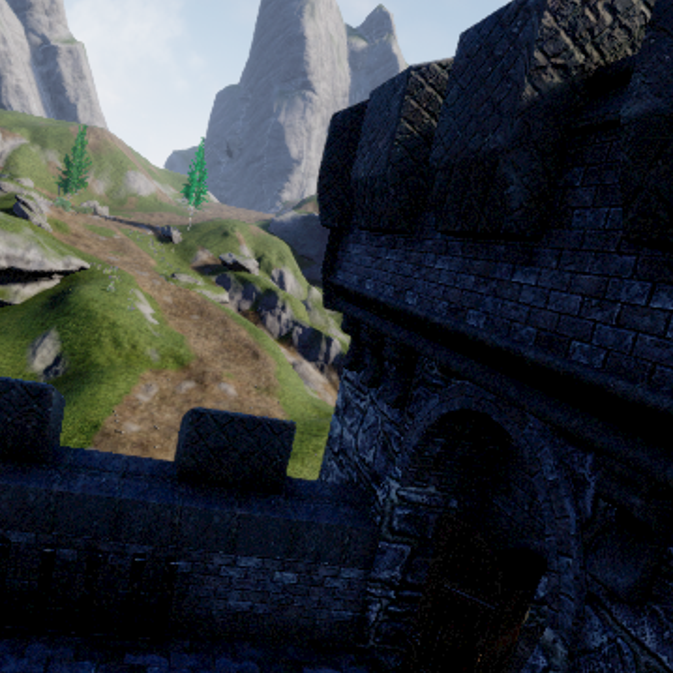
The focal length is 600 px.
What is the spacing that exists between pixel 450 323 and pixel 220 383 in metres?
35.2

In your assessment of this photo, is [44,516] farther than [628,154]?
Yes

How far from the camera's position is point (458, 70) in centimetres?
568

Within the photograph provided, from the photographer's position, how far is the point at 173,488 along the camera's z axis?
7068 millimetres

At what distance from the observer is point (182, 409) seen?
3545 cm

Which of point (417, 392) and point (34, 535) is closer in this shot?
point (34, 535)

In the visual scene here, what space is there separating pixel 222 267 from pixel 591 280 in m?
63.5

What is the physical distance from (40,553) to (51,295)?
1678 inches

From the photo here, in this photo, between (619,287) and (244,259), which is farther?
(244,259)

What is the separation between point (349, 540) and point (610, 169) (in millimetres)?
5016

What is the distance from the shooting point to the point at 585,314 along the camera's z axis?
4.30 m

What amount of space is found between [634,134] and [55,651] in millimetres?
7052

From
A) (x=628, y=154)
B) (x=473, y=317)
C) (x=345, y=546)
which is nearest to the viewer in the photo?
(x=628, y=154)

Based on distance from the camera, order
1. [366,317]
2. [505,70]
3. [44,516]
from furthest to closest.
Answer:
[366,317], [44,516], [505,70]

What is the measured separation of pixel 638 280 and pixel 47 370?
39375 millimetres

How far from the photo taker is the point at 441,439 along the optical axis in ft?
23.5

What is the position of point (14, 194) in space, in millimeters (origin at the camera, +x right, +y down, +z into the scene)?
(-33651, -14844, 59036)

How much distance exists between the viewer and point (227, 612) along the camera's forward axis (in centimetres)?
713

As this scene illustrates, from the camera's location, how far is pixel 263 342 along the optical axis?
47.7m

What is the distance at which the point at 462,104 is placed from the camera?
547 cm

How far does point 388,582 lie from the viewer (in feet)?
24.9

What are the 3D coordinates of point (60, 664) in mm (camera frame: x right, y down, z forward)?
(-2967, 3536, 6029)

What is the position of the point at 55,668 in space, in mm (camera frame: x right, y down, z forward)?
(-2994, 3537, 5954)
